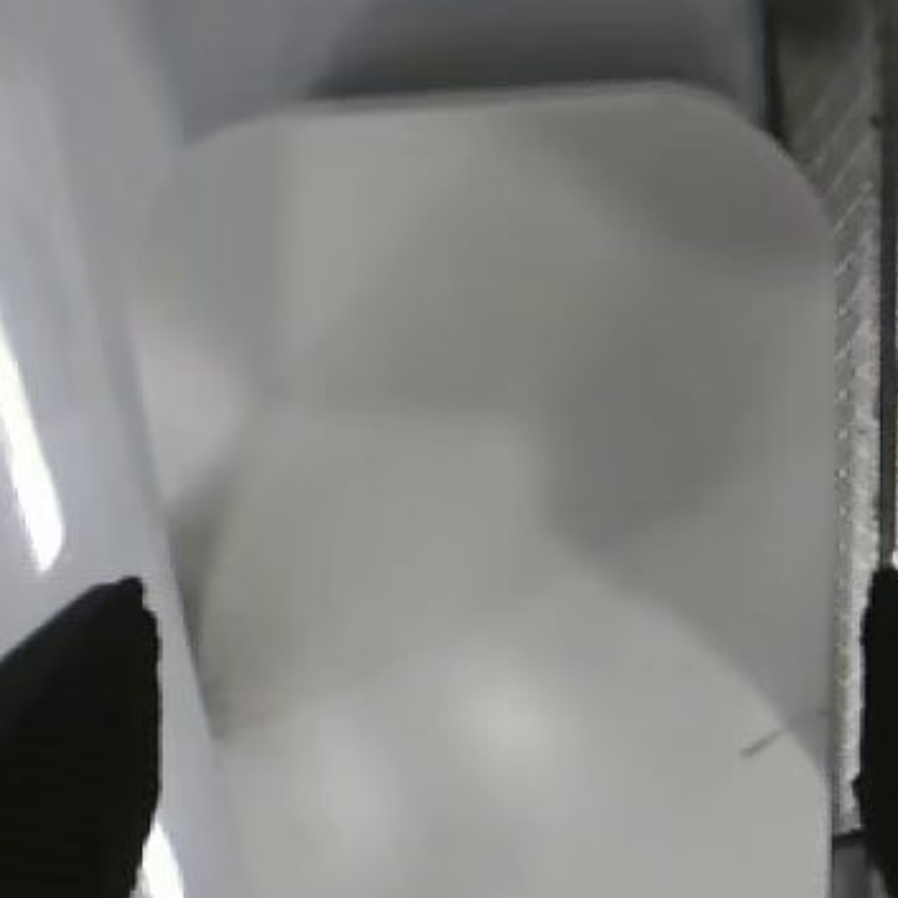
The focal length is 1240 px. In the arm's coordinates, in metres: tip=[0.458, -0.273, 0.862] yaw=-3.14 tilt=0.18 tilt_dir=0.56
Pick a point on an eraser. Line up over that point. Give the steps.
Eraser: pixel (510, 471)
Going straight down, the gripper lands at: (502, 658)
Gap right in the image ~ 0.000 m
Gap up in the image ~ 0.020 m
Image right, in the arm's axes = (cos(yaw), sin(yaw)) = (cos(-3.14), sin(-3.14)) = (-1.000, -0.002)
Image up, in the arm's axes = (-sin(yaw), cos(yaw)) = (0.002, -1.000)
Move = gap right * image right + gap up * image up = 0.000 * (-1.000, -0.002) + 0.020 * (0.002, -1.000) = (0.000, -0.020) m
New position = tip + move = (0.458, -0.273) + (0.000, -0.020) = (0.458, -0.293) m
Length of the move = sqrt(0.000**2 + (-0.020)**2) = 0.02000 m
Already lined up (within 0.02 m)? 0.02000 >= 0.02, so no
